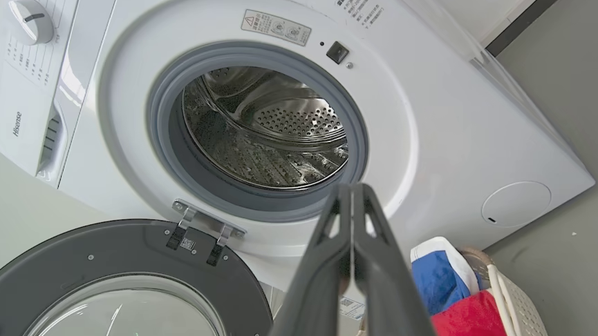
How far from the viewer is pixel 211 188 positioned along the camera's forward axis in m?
0.643

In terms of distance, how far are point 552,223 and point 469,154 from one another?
0.776ft

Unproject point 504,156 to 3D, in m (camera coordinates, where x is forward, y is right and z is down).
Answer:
(0.472, 0.303, -0.018)

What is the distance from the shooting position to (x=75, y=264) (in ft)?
1.814

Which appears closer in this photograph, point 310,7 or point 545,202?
point 310,7

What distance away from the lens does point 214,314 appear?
59.9 cm

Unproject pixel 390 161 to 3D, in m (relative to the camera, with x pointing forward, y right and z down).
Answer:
(0.526, 0.144, -0.011)

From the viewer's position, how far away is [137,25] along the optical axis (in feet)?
1.459

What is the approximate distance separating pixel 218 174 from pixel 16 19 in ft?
1.138

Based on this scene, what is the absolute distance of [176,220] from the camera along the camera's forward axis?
2.199 ft

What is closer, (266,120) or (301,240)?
(301,240)

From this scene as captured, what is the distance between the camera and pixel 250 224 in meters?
0.672

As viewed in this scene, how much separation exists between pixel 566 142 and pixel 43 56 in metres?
0.864

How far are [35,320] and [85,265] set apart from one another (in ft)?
0.296

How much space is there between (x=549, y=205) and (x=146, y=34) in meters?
0.654

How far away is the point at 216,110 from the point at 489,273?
0.749 m

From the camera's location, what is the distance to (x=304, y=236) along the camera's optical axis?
2.208 feet

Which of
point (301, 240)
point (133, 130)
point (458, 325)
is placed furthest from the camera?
point (301, 240)

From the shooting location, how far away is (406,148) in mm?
505

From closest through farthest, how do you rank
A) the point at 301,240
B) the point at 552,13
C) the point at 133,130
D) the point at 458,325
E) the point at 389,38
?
the point at 389,38, the point at 458,325, the point at 133,130, the point at 301,240, the point at 552,13

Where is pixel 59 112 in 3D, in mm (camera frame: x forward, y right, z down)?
(549, -350, -81)

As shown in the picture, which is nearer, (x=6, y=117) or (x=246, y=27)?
(x=246, y=27)

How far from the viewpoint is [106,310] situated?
54.0cm
